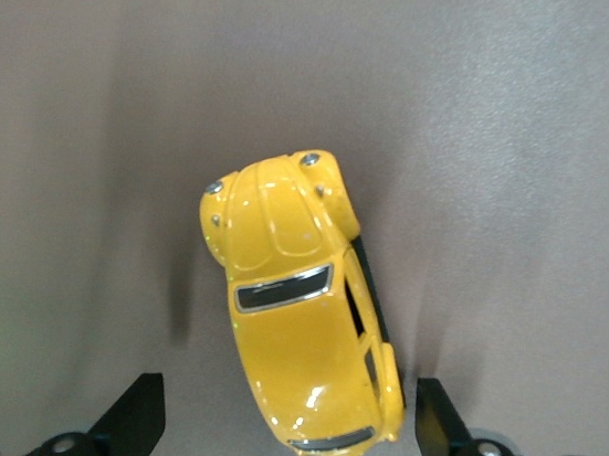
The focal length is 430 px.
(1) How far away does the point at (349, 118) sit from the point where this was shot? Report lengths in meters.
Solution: roughly 0.142 meters
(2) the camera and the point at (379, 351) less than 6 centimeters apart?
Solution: no
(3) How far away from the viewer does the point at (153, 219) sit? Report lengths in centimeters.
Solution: roughly 15.8 centimeters
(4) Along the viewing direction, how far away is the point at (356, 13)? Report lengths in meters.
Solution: roughly 0.136 meters
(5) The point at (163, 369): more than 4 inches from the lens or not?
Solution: yes
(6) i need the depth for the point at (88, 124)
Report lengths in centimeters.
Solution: roughly 15.6 centimeters
